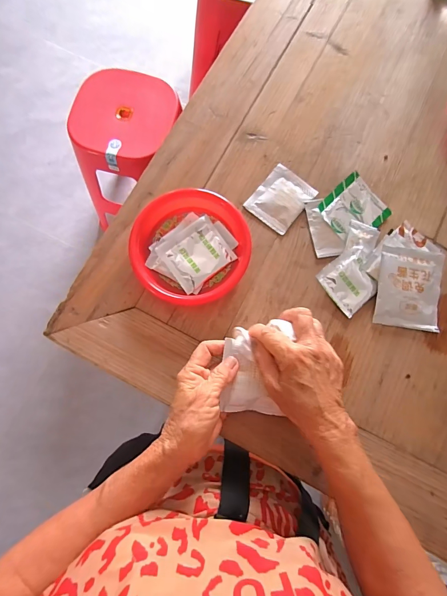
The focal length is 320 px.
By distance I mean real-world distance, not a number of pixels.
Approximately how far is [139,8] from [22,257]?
1359 millimetres

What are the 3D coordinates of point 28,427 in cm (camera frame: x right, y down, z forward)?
(-69.5, 46.2, 114.9)

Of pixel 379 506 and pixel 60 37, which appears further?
pixel 60 37

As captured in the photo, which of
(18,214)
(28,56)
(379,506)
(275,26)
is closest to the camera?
(379,506)

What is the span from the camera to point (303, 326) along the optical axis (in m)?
0.33

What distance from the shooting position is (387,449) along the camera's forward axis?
36.4 centimetres

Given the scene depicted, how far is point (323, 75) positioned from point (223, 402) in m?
0.47

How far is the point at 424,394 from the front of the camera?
0.38 m

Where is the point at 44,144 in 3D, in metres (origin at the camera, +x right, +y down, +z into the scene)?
(-0.761, -0.649, 1.367)

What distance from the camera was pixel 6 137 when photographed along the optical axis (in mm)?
1378

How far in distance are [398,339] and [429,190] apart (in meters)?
0.21

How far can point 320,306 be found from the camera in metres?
0.40

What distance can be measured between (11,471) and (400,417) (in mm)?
1297

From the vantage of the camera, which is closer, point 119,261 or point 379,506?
point 379,506

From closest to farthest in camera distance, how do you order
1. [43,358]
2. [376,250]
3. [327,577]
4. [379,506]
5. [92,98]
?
[327,577]
[379,506]
[376,250]
[92,98]
[43,358]

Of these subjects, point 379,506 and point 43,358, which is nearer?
point 379,506

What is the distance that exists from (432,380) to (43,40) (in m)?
2.01

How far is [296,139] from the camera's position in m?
0.44

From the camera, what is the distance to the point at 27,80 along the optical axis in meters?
1.43

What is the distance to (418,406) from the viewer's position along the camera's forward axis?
37.3 centimetres

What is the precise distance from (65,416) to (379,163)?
4.084 ft

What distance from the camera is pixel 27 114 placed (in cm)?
139.9

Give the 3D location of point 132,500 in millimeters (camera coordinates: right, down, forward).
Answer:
(-81, 179, 286)
